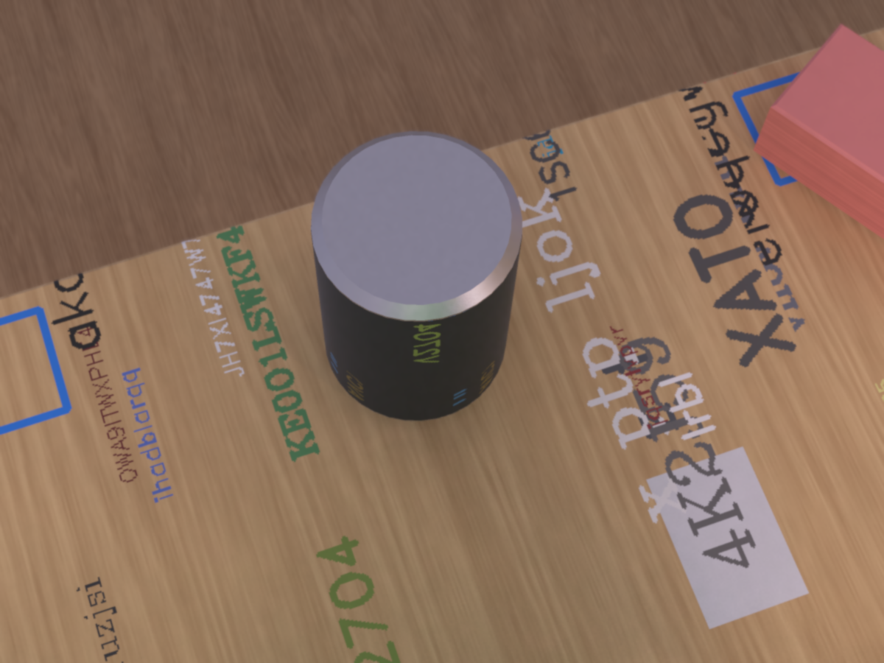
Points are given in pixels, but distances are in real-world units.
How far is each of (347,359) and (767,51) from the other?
117.8 centimetres

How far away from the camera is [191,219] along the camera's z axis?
1.595m

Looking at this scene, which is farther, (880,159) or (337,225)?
(880,159)

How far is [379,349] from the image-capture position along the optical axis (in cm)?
58.0

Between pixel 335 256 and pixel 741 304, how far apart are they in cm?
19.9

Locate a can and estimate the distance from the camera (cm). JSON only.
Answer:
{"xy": [415, 272], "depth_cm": 55.2}

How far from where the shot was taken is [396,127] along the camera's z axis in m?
1.640

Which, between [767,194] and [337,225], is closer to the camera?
[337,225]

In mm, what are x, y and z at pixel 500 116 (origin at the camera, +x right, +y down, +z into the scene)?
(60, -220, 1648)

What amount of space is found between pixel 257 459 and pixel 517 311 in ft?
0.404

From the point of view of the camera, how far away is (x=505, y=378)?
0.655 m

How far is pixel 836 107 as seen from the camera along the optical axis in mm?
663

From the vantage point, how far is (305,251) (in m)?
0.676

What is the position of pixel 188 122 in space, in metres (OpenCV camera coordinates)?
(-0.258, -0.212, 1.638)

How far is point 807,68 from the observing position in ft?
2.197

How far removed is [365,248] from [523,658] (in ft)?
0.565

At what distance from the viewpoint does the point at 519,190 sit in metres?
0.689
